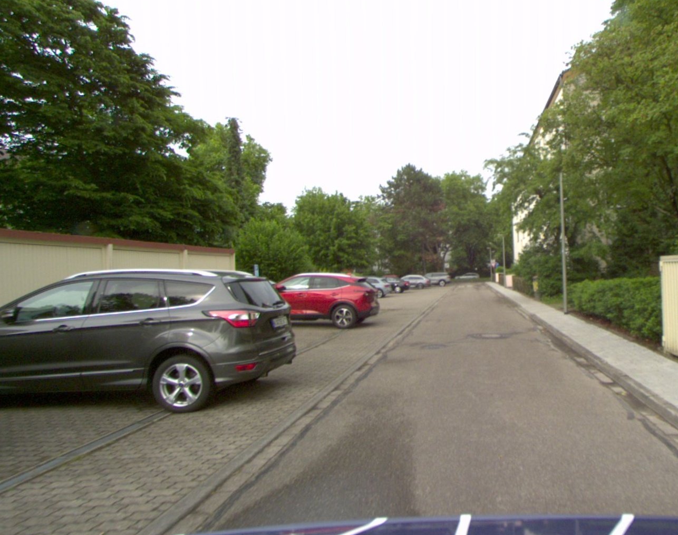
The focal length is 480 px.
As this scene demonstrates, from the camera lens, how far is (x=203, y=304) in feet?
20.4

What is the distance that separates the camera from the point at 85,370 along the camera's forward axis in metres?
6.44

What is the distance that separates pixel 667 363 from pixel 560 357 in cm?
226

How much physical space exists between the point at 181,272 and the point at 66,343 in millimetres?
8639

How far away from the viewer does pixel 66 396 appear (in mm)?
6491

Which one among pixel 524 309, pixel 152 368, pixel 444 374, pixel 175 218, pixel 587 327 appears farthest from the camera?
pixel 175 218

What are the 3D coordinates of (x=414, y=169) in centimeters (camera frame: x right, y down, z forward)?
(1045, -1298, 6371)

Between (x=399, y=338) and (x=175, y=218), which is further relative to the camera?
(x=175, y=218)

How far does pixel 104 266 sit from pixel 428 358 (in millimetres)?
7594

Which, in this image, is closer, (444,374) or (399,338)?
(444,374)

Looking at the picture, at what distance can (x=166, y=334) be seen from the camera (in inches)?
244

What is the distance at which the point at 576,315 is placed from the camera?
12.8m

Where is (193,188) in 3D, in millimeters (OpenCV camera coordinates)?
(-5618, -3290, 22524)

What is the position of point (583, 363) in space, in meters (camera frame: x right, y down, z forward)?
(4.16, 1.64, 7.40)

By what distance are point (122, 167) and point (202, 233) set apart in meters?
4.25

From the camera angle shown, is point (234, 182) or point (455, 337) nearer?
point (455, 337)

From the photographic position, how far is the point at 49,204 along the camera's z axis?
67.8 feet

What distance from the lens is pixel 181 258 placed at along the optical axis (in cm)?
1511

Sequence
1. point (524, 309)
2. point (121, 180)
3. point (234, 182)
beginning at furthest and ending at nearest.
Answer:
point (234, 182)
point (121, 180)
point (524, 309)

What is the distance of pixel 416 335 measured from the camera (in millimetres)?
12610

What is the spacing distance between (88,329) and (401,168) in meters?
61.9

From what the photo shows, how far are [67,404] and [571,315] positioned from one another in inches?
473

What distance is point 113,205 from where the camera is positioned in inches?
736
